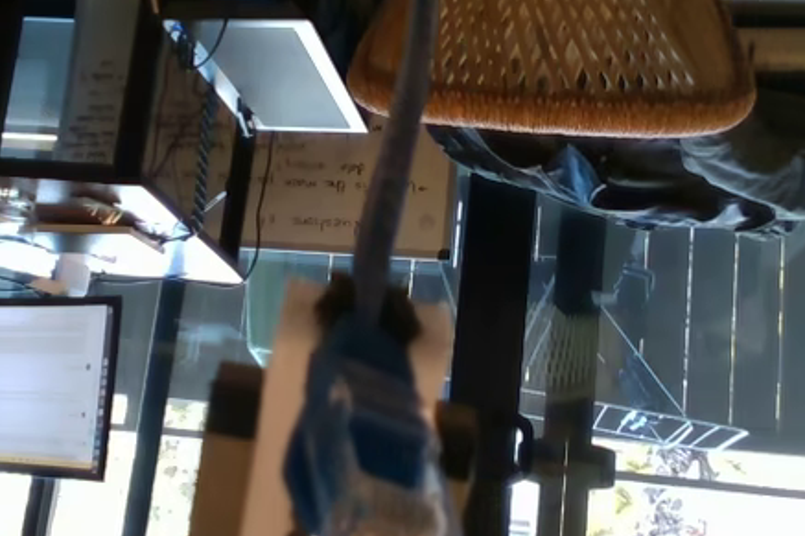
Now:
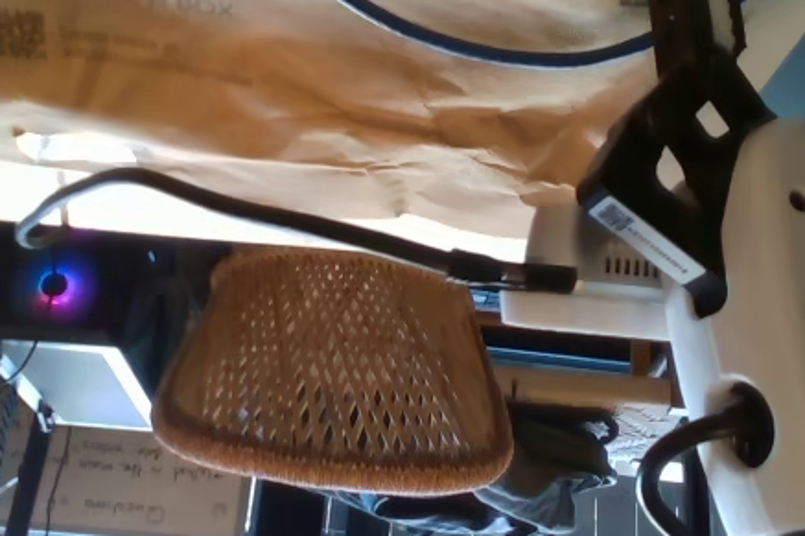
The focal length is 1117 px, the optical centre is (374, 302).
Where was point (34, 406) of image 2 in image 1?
[233, 106]
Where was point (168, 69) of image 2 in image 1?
out of view
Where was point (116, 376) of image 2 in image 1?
[312, 59]
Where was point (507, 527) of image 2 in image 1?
[739, 217]
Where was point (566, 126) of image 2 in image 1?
out of view
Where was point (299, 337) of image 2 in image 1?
out of view
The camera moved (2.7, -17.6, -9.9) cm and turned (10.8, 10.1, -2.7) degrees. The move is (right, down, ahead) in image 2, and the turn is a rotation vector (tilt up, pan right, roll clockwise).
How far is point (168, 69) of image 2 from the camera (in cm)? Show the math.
In image 1: out of view, so can't triangulate
Depth by eye: about 45.6 cm
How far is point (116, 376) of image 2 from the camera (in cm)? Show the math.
In image 1: (312, 59)
Lens distortion: small
Without the rotation = (312, 59) rotated by (-10.8, -10.1, 2.7) degrees = (120, 263)
Shift in y = 263 - 376 = -113 px
Pixels from centre = 263 - 302 = -39 px
Depth = (focal length * move down - pixels from centre * move ahead) / shift = (1117 * (-17.6) - (-39) * (-9.9)) / (-113) = (-19659.2 - 386.1) / (-113) = -20045.3 / (-113) = 177.4 cm
